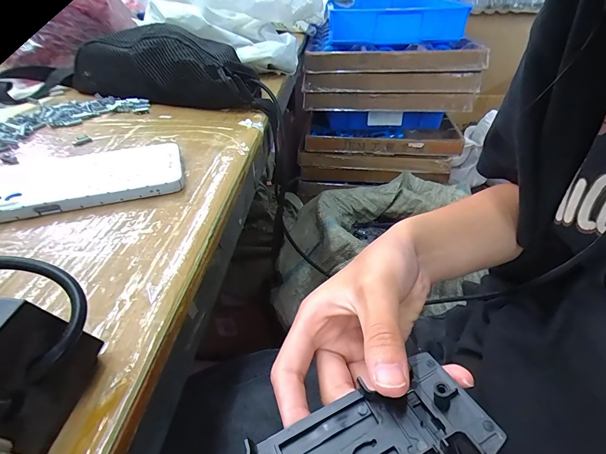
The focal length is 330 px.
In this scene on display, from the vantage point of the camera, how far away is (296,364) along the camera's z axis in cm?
16.7

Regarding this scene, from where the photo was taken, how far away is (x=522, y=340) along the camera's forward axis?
0.890 feet

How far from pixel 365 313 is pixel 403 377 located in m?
0.035

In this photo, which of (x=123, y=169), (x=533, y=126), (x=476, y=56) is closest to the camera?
(x=533, y=126)

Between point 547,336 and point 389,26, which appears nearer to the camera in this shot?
point 547,336

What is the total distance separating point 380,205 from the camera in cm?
69.8

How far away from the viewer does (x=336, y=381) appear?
16.8 centimetres

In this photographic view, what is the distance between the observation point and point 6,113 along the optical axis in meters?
0.447

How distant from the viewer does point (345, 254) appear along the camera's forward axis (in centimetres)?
54.3

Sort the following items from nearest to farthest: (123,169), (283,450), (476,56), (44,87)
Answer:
(283,450), (123,169), (44,87), (476,56)

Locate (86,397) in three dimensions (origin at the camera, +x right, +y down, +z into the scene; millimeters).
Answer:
(-100, 79, 150)

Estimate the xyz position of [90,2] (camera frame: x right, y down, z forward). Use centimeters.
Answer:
(-35.2, -37.3, 53.9)

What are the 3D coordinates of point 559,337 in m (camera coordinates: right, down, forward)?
(0.198, 0.085, 0.251)

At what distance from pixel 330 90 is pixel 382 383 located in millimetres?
874

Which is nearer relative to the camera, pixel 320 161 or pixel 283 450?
pixel 283 450

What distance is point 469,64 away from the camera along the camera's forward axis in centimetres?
81.0

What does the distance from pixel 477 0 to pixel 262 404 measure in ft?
5.669

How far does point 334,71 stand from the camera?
85.5 centimetres

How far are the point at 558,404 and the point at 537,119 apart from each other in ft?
0.667

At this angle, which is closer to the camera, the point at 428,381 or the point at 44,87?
the point at 428,381

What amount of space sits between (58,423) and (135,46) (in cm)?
44.0

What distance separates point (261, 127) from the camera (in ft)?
1.299

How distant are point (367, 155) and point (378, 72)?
230mm
